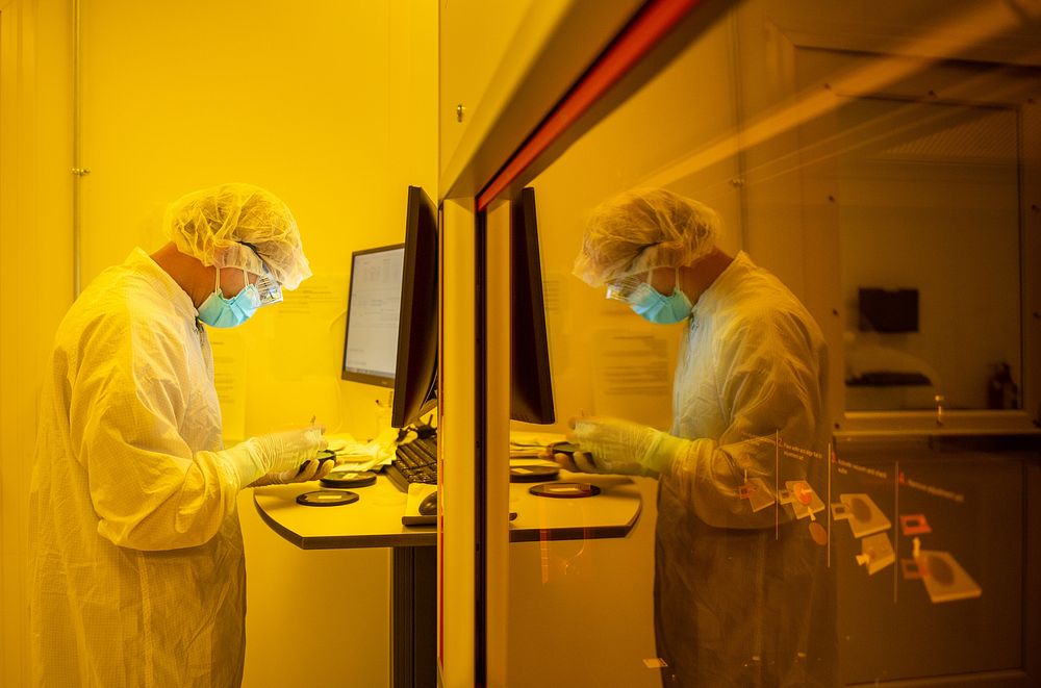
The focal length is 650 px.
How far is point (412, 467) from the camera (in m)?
1.696
